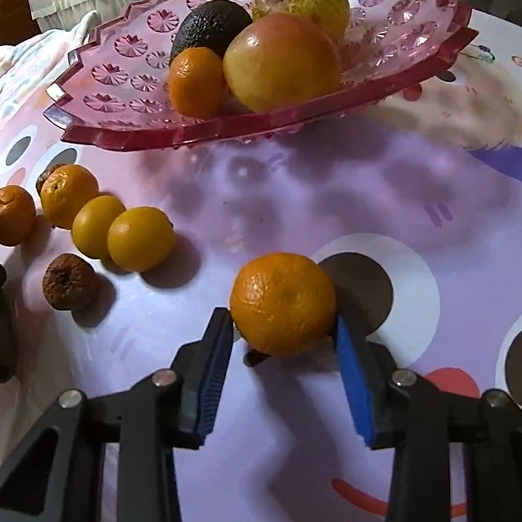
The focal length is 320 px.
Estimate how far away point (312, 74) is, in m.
0.145
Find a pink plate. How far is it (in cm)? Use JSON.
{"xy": [408, 29], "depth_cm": 17.4}
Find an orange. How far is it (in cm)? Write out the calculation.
Position in the image: (282, 303)
Edges: (252, 260), (313, 344)
Size in the image = sqrt((313 - 252)**2 + (344 - 260)**2) = 104 px
Actual size ~ 3.8 cm
Depth = focal length * actual size / size in the image = 320 * 3.8 / 104 = 11.7 cm
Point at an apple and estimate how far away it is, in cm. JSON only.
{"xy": [282, 60], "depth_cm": 14.0}
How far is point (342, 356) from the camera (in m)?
0.103
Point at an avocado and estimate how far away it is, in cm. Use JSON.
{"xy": [215, 22], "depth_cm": 18.9}
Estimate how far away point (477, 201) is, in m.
0.152
